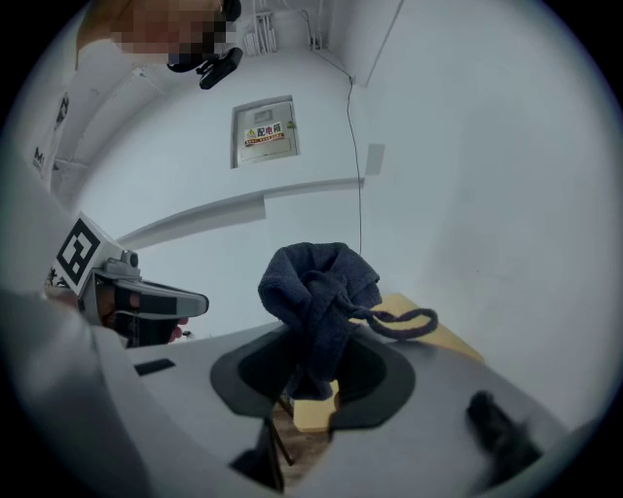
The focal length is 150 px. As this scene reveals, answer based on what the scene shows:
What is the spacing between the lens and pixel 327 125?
0.80 metres

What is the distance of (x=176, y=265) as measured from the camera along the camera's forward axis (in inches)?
40.45

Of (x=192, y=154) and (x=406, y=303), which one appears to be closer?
(x=406, y=303)

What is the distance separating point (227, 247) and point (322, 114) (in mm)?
1183

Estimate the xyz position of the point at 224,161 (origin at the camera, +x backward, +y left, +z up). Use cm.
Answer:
(-81.6, 59.4, 58.9)

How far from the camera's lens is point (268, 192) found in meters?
0.87

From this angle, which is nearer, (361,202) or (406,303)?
(406,303)

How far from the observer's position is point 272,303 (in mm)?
93

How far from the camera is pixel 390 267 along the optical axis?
0.89 metres

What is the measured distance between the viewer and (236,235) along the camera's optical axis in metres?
1.01

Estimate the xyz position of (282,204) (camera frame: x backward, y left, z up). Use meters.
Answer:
(-0.894, 0.189, 0.281)

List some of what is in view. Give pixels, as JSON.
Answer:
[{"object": "dark blue cloth", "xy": [316, 283]}]

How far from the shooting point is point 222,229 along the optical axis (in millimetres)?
1011

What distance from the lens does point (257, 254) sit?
3.353ft

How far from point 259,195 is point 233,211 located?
0.924 ft

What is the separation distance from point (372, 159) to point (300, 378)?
3.258ft

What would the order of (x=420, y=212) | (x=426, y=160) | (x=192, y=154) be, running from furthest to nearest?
(x=192, y=154) → (x=420, y=212) → (x=426, y=160)

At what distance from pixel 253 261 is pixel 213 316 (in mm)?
644
